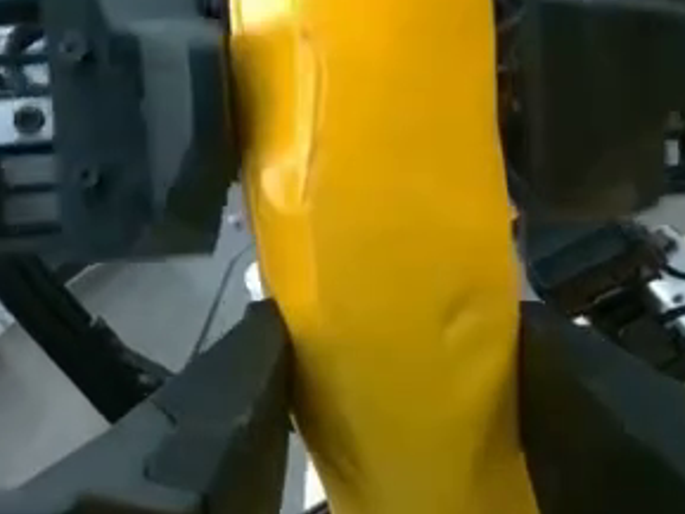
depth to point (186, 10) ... 145 mm.
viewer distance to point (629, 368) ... 84 mm.
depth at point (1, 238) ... 164 mm.
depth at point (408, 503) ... 103 mm.
